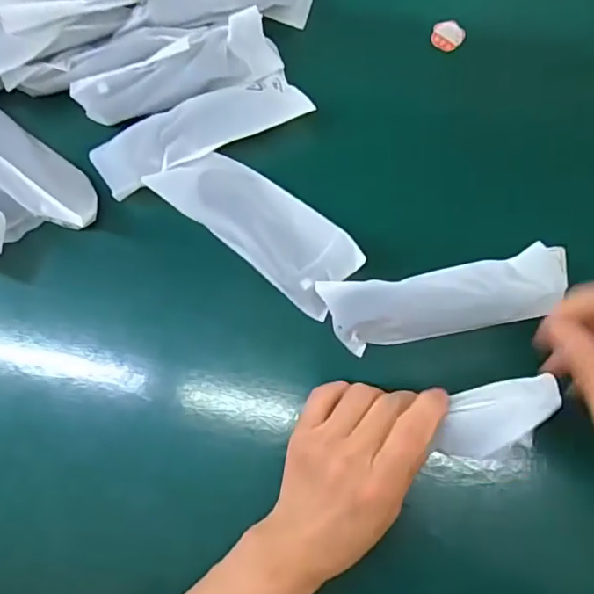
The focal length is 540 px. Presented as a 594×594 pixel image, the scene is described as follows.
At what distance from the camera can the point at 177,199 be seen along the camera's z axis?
37.3 cm

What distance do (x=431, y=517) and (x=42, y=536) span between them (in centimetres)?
26.8

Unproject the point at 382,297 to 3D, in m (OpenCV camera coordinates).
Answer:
(0.055, 0.000, 0.347)

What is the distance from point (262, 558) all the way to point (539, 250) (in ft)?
0.815

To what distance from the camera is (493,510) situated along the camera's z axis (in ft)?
1.155

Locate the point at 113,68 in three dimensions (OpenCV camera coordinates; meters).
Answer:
(-0.133, -0.166, 0.390)

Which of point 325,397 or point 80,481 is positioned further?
point 80,481

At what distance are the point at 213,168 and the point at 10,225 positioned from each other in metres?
0.153

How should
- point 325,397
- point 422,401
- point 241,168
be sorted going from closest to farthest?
point 422,401
point 325,397
point 241,168

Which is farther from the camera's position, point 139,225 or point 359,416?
point 139,225

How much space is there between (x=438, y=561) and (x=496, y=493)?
0.059 meters

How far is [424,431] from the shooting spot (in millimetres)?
281

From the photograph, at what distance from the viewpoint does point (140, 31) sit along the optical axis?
39.2 centimetres

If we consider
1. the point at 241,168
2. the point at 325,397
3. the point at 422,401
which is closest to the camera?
the point at 422,401

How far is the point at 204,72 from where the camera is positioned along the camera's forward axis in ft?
1.287

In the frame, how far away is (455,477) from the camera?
35.4 centimetres

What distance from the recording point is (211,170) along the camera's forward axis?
368 millimetres

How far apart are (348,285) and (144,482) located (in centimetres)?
19.6

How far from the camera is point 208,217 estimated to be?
37.2 centimetres

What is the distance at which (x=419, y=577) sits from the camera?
1.153 ft

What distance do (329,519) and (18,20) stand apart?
0.376 metres

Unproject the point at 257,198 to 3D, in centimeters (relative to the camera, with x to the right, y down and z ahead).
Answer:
(-2.6, -6.7, 36.2)

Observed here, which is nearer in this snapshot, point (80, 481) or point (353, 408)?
point (353, 408)
